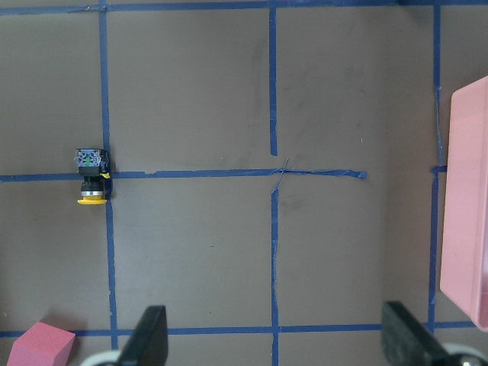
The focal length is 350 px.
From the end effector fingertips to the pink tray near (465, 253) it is 40.9 cm.
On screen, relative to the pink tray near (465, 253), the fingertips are lower.
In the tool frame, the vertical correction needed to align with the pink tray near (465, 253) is 6.4 cm down.
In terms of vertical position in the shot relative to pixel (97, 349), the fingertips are further up.
